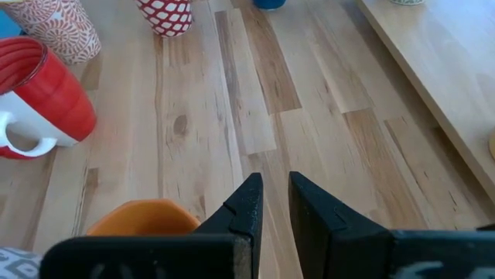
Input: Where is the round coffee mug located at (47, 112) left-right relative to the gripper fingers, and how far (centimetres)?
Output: 21.7 centimetres to the left
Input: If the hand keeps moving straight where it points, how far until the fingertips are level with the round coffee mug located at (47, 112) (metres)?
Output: Approx. 0.147 metres
